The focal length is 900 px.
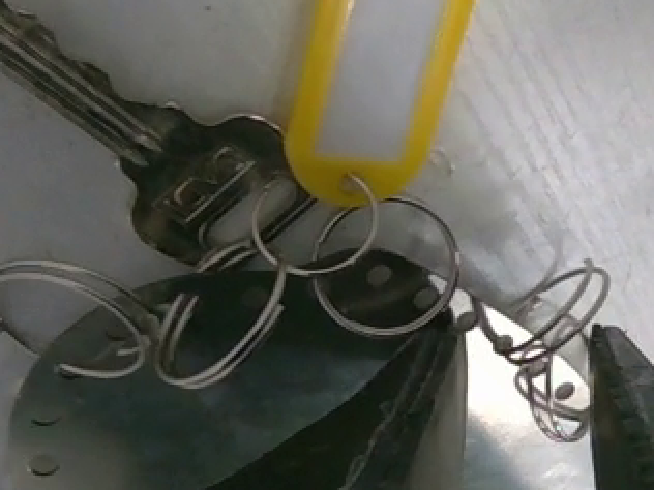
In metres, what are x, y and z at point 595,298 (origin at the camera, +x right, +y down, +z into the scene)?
(0.051, 0.010, 0.165)

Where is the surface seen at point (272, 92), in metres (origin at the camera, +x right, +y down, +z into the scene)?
(-0.007, -0.021, 0.127)

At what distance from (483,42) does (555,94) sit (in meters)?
0.016

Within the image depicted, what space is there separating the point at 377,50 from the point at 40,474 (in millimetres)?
84

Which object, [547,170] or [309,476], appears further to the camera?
[547,170]

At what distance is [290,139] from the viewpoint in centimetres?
12.7

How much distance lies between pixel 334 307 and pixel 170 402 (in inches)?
1.14

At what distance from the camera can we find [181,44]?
0.397ft

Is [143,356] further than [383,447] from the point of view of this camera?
Yes

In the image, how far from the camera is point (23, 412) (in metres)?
0.143

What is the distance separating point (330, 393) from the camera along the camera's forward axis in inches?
6.10

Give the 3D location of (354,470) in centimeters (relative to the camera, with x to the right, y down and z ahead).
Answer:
(0.3, 2.2, 8.8)

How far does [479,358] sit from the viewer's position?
0.163 metres

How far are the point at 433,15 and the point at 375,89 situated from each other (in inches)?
0.50

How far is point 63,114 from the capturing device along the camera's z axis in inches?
4.79

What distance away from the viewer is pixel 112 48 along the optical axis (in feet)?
0.391

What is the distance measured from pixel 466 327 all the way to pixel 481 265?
0.038 feet

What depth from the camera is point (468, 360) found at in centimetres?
16.3

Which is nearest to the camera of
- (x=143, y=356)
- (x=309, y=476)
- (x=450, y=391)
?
(x=309, y=476)

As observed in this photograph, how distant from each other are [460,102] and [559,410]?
0.074 metres

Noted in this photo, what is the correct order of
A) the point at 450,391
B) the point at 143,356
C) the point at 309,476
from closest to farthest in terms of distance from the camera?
the point at 309,476 < the point at 450,391 < the point at 143,356

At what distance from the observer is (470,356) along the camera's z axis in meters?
0.162

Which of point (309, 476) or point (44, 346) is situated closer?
point (309, 476)
